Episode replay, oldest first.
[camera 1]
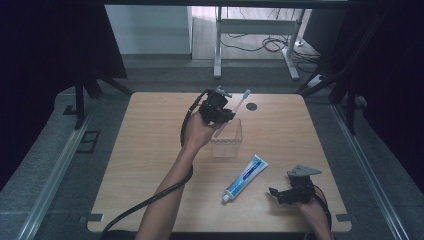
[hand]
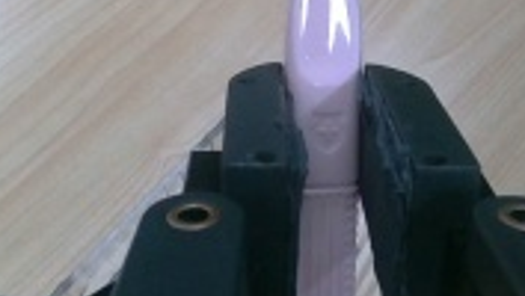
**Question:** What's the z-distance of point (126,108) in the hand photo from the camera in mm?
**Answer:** 317 mm.

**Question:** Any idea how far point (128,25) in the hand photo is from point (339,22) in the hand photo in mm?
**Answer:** 256 mm.

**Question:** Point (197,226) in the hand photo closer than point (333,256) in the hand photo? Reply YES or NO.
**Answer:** YES.

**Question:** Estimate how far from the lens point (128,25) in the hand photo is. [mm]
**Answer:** 339 mm.

